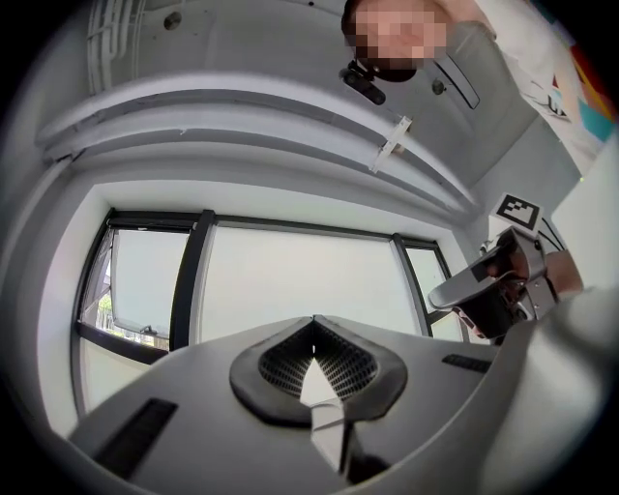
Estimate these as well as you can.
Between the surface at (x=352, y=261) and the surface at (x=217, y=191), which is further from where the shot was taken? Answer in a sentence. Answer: Looking at the surface at (x=217, y=191) and the surface at (x=352, y=261), the one further back is the surface at (x=352, y=261).
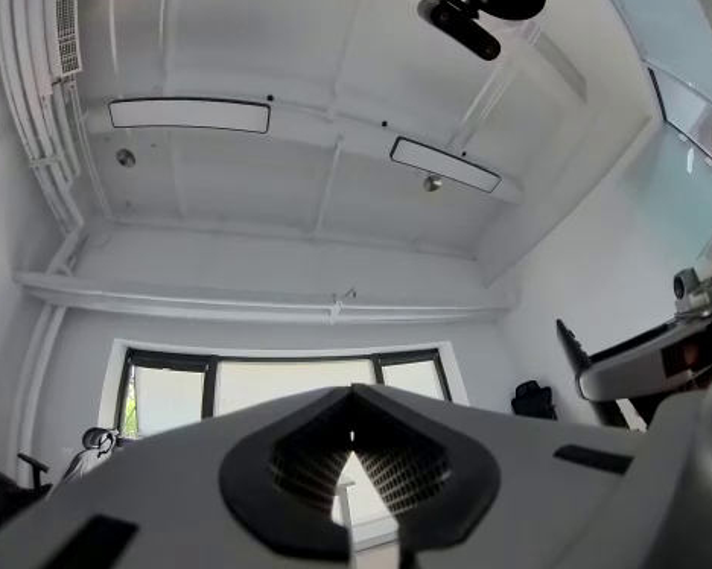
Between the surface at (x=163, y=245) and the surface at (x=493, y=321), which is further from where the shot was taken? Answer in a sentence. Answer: Looking at the surface at (x=493, y=321) and the surface at (x=163, y=245), the one further back is the surface at (x=493, y=321).
